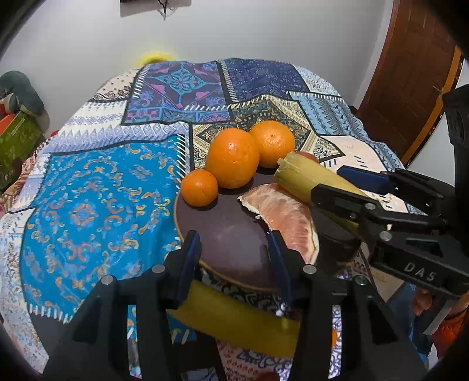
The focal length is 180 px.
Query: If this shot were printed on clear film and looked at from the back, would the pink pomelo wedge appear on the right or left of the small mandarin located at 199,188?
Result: Left.
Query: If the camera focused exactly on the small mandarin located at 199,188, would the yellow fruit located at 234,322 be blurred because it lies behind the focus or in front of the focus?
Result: In front of the focus.
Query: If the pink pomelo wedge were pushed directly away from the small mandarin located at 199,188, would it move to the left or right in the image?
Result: Right.
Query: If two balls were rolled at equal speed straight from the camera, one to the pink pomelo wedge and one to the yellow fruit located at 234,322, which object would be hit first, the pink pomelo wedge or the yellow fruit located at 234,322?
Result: The yellow fruit.
